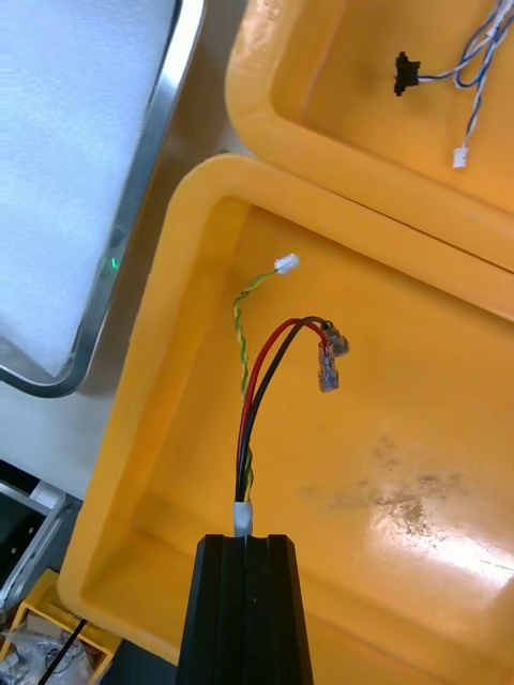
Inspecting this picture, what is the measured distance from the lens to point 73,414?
30.6 cm

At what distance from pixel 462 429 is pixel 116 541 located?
0.242m

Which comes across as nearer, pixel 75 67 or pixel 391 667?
pixel 75 67

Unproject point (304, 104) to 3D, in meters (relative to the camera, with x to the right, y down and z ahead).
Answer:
(0.027, -0.111, 0.196)

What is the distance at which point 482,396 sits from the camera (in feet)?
0.764

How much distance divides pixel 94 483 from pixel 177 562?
0.134 meters

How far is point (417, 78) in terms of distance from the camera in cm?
17.5

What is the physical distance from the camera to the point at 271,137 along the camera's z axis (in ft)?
0.482

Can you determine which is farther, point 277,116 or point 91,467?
point 91,467

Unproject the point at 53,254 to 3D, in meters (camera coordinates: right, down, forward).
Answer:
(-0.116, -0.052, 0.250)

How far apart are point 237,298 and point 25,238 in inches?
5.23

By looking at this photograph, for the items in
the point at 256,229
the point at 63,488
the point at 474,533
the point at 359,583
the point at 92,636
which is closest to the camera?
the point at 256,229

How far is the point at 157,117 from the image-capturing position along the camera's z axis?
0.186 meters

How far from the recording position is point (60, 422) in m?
0.312

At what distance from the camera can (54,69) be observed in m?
0.212

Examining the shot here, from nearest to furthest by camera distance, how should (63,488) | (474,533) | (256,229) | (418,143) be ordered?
(418,143)
(256,229)
(474,533)
(63,488)

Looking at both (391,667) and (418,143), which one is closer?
(418,143)

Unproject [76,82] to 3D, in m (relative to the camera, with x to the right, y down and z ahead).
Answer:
(-0.087, -0.131, 0.212)

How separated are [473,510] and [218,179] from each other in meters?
0.247

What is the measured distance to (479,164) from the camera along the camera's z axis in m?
0.192

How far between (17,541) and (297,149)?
2.131ft

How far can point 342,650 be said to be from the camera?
0.317 m

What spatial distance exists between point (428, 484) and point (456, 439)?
0.118 ft
